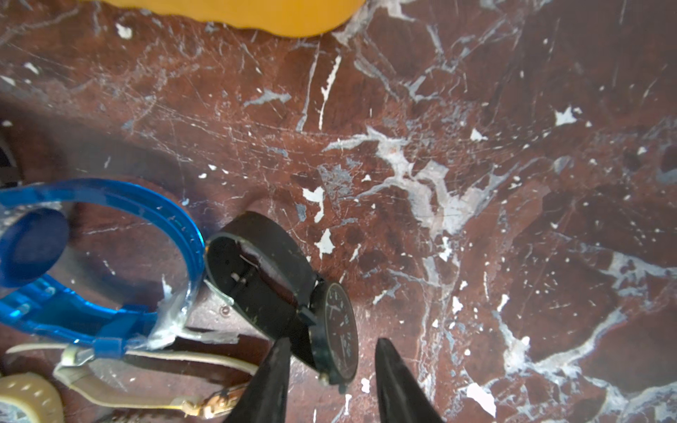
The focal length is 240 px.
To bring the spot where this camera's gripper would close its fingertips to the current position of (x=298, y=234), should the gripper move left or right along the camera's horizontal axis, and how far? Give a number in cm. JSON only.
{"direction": "left", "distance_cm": 1.8}

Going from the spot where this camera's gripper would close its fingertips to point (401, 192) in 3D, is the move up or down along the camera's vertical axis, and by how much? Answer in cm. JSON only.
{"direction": "up", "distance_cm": 6.1}

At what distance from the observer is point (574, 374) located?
149 mm

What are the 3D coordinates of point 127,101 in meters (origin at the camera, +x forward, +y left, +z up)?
(0.109, 0.093, 0.047)

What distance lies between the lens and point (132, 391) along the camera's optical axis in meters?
0.127

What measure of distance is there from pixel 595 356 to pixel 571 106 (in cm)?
14.3

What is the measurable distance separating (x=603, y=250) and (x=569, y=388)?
8.4 centimetres

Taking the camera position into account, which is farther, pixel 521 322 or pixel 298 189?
pixel 521 322

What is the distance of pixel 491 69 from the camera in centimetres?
12.1

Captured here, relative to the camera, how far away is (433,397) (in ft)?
0.468

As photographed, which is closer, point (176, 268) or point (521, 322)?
point (176, 268)

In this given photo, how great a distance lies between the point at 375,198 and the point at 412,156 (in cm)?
2.7

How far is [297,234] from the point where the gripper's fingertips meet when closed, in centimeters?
5.2

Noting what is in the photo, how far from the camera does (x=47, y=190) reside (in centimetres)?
9.0

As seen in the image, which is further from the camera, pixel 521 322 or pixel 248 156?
pixel 521 322

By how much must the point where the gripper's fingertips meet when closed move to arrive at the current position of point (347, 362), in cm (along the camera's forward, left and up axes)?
(1.1, -0.7, -1.1)

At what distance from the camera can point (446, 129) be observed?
123 mm

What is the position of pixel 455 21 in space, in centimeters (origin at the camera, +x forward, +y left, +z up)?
(11.6, -6.1, 8.7)

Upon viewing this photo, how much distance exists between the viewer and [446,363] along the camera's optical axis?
0.141m

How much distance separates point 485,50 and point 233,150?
0.133m

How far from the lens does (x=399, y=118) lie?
12.0 centimetres

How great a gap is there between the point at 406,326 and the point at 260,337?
3.20 inches

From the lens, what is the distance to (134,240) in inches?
4.61

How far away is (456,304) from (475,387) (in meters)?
0.054

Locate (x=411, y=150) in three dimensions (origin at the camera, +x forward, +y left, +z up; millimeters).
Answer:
(123, -42, 30)
